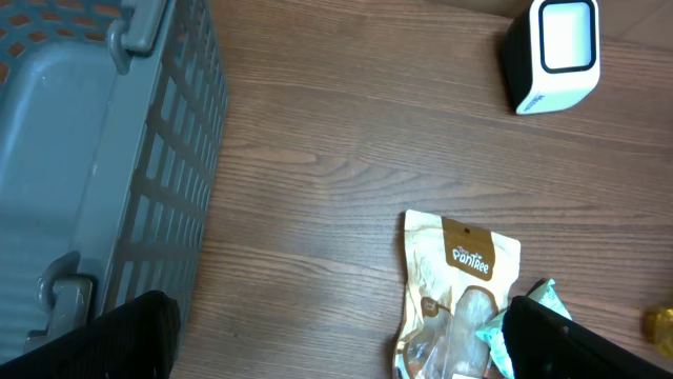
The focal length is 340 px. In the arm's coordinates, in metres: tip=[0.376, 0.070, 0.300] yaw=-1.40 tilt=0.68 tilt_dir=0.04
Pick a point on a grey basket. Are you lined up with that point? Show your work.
Grey basket: at (87, 198)
Spot straight below the gripper: (309, 278)
Error right in the picture ≈ -0.095 m
Error up in the picture ≈ 0.039 m
Picture right, in the arm's axes = (cos(yaw), sin(yaw)) = (cos(-1.40), sin(-1.40)) = (0.170, -0.985)
Picture up, in the arm's axes = (-sin(yaw), cos(yaw)) = (0.985, 0.170)
Move = error right · picture right + error up · picture up = -0.095 · (0.170, -0.985) + 0.039 · (0.985, 0.170) = (0.022, 0.100) m
Target = tip + move = (0.376, 0.070) + (0.022, 0.100) = (0.398, 0.170) m
Distance to move = √(0.022² + 0.100²) = 0.102 m
Lined up (within 0.02 m)? 0.102 ≥ 0.02, so no
